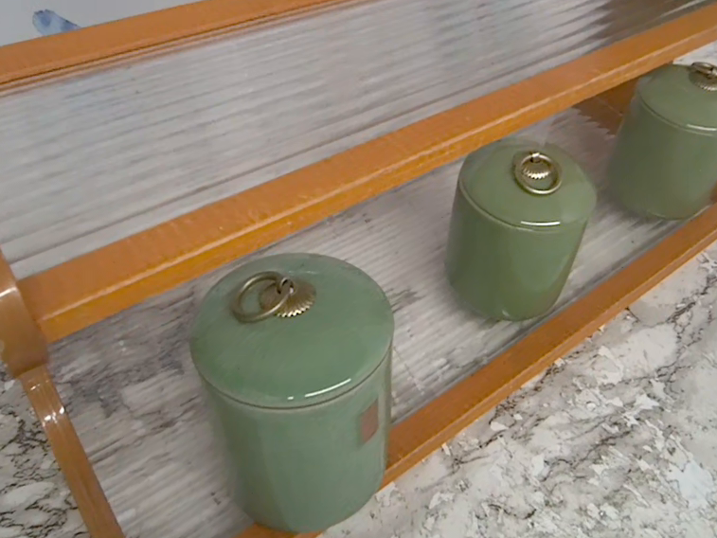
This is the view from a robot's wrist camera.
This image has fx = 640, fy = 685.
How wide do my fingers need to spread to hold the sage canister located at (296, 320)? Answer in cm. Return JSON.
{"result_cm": 6.8}
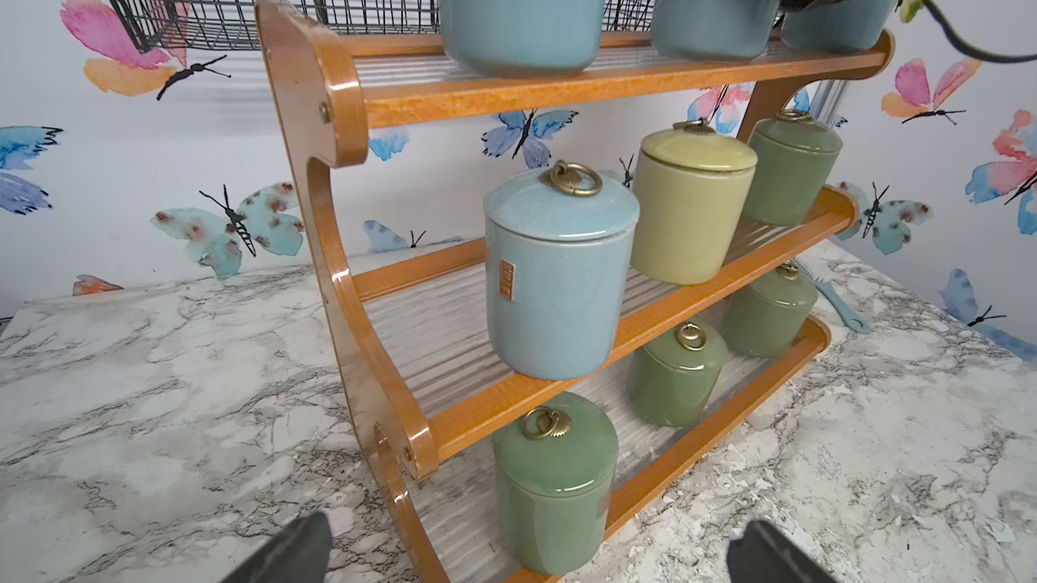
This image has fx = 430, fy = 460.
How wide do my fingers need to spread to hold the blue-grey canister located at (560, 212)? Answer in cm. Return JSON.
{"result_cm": 7.0}
